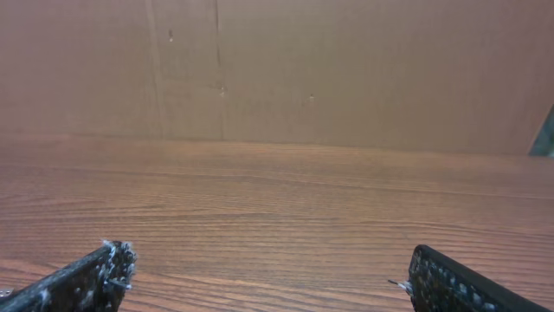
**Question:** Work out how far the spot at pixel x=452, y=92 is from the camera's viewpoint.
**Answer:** 55.8cm.

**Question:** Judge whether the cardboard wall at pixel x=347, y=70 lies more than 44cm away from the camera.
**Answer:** Yep.

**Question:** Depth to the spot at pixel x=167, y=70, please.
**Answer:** 59.6cm.

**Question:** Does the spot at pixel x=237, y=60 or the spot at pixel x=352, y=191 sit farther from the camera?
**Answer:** The spot at pixel x=237, y=60.

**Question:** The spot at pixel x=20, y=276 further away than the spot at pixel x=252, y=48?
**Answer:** Nope.

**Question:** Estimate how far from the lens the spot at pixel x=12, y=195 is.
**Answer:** 44.2cm.

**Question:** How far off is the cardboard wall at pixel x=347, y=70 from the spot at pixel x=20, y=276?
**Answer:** 57.9cm.

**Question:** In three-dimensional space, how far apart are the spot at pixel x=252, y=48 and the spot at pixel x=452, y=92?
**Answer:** 40.9cm.

